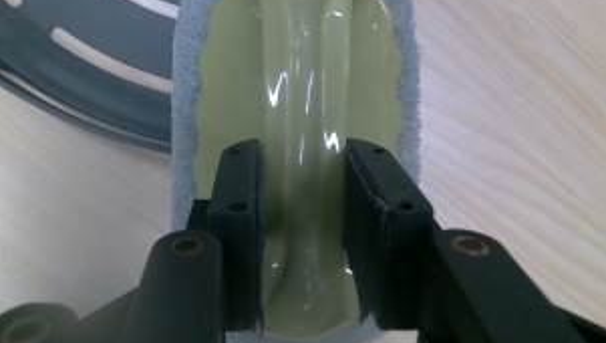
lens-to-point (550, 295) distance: 0.297 m.
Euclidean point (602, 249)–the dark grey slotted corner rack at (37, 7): 0.367 m.
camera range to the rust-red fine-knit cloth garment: Not in this picture.
